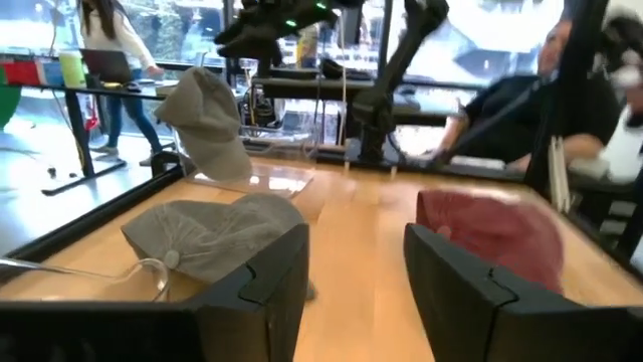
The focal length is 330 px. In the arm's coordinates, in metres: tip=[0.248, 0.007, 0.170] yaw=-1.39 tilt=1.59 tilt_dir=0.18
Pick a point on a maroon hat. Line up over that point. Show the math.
Maroon hat: at (503, 230)
Going straight down, the gripper lands: below the image
Error right in the image: about 0.218 m
Error up in the image: about 0.257 m
Image right, in the arm's axes = (cos(yaw), sin(yaw)) = (cos(-1.39), sin(-1.39)) = (0.180, -0.984)
Image up, in the arm's axes = (-sin(yaw), cos(yaw)) = (0.984, 0.180)
Move = error right * image right + error up * image up = 0.218 * (0.180, -0.984) + 0.257 * (0.984, 0.180) = (0.292, -0.168) m
New position = tip + move = (0.248, 0.007) + (0.292, -0.168) = (0.540, -0.161) m
Distance to move = sqrt(0.292^2 + (-0.168)^2) = 0.337 m
Lined up before moving (within 0.02 m)? 0.337 >= 0.02, so no
